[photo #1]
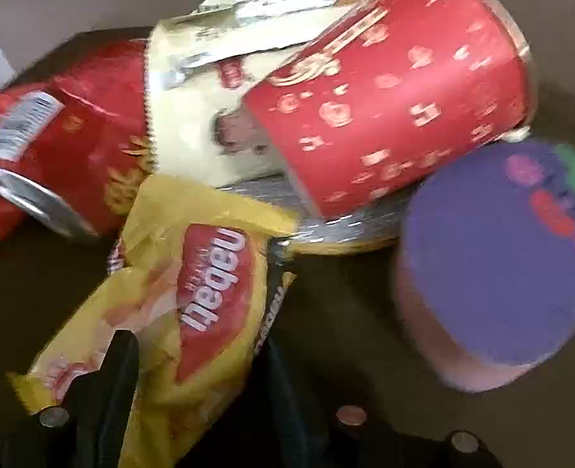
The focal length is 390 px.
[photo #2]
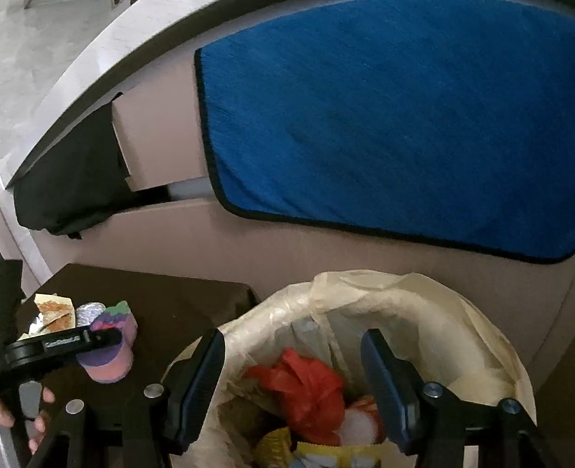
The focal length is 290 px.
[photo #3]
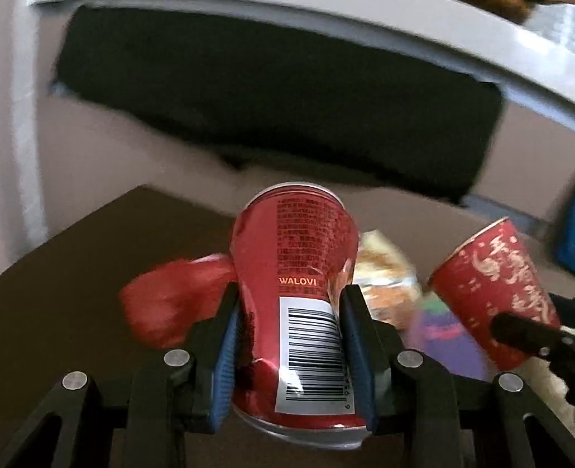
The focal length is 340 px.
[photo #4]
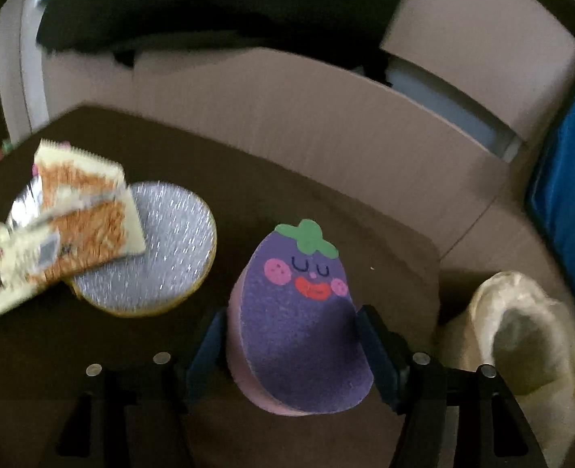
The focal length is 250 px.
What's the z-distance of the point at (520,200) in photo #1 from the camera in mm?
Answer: 111 millimeters
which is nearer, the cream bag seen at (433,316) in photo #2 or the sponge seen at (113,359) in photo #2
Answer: the cream bag
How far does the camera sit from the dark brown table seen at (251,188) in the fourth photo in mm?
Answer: 222 millimeters
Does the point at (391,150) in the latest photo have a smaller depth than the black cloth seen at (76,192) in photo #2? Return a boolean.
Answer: true
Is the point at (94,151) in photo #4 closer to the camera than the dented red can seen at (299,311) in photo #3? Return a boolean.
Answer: false
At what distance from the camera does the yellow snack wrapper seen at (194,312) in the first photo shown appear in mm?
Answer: 108 millimeters
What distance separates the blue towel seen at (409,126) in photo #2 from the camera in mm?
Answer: 185 millimeters
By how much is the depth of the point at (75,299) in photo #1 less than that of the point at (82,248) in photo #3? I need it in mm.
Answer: 207 millimeters
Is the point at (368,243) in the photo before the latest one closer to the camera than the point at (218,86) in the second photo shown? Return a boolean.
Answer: false
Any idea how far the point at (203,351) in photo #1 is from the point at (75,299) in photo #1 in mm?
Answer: 78 millimeters
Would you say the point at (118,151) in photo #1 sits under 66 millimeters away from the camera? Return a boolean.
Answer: false
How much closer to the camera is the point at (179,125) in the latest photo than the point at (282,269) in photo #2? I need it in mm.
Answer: 61 millimeters
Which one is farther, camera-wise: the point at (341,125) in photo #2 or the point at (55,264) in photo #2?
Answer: the point at (55,264) in photo #2
